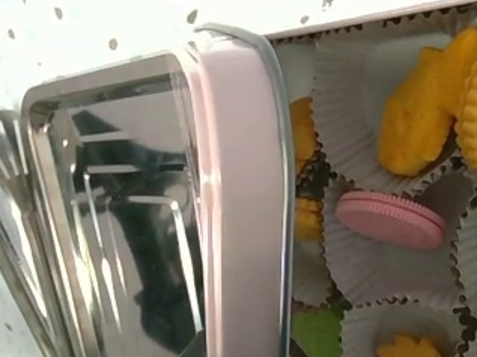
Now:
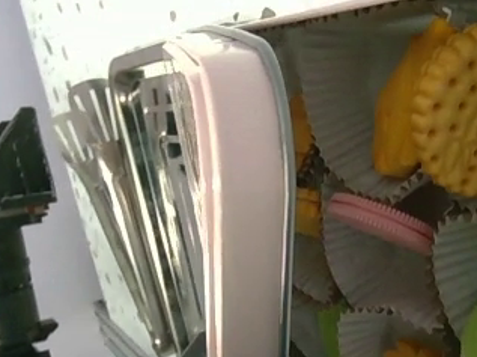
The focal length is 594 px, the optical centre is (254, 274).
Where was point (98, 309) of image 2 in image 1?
out of view
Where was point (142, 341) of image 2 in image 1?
out of view
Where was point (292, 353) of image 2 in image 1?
on the gripper
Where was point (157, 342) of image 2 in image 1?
out of view
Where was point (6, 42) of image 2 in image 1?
out of view
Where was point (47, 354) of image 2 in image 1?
out of view
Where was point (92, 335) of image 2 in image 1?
out of view
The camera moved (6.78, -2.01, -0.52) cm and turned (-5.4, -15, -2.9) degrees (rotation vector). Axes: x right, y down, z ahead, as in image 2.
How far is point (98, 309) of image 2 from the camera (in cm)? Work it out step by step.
In image 1: out of view, so can't triangulate
Depth by eye ≈ 91.8 cm
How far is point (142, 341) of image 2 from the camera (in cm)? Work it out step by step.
In image 1: out of view, so can't triangulate
Depth by eye ≈ 74.8 cm
